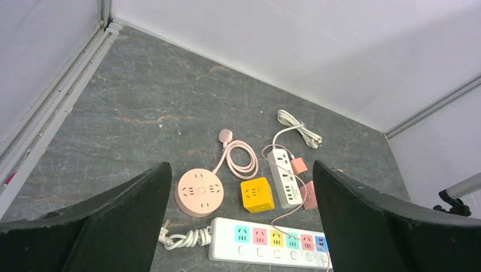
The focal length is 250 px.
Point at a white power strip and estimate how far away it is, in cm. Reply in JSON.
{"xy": [289, 195], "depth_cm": 61.5}
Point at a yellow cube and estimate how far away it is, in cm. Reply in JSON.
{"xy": [257, 199], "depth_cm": 52.4}
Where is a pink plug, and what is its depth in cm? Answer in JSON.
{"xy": [306, 189], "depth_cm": 64.9}
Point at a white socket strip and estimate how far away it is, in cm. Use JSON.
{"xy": [249, 243], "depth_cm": 50.1}
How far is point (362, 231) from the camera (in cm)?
8.8
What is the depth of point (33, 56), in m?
0.471
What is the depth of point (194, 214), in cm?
49.6
